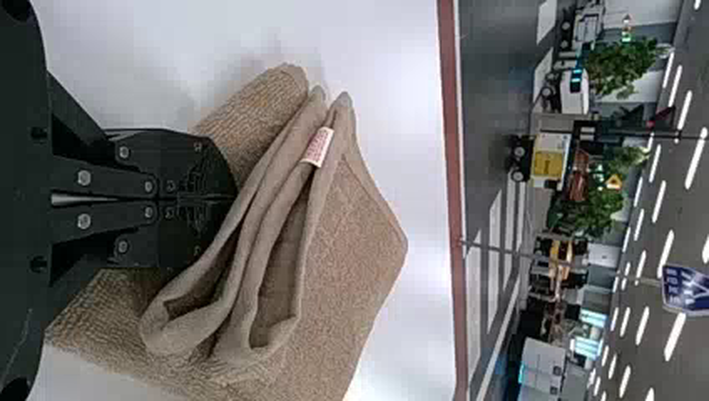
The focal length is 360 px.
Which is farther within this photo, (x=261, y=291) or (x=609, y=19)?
(x=609, y=19)

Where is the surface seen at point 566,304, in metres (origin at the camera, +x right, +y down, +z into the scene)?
(4.514, 2.269, 7.675)

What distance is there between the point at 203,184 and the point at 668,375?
769.5 centimetres

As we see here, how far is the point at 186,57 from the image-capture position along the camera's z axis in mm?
201

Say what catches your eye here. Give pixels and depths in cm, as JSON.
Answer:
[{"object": "small pale tag", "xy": [318, 147], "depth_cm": 22.5}]

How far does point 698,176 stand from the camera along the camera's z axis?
5.722 meters

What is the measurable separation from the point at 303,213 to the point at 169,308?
0.087 meters

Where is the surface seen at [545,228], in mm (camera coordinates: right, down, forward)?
(3985, 608, 7509)

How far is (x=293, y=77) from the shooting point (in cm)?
23.3

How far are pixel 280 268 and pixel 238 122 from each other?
0.090m

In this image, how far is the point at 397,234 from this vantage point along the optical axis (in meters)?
0.354

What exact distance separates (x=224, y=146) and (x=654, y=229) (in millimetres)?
8679

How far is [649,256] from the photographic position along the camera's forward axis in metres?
6.757

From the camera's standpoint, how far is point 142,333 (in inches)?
7.04

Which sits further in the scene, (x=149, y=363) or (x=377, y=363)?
(x=377, y=363)

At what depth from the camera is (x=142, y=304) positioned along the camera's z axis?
0.624 feet

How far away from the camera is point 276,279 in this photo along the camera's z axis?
21.2 cm

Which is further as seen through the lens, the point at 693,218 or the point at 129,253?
the point at 693,218
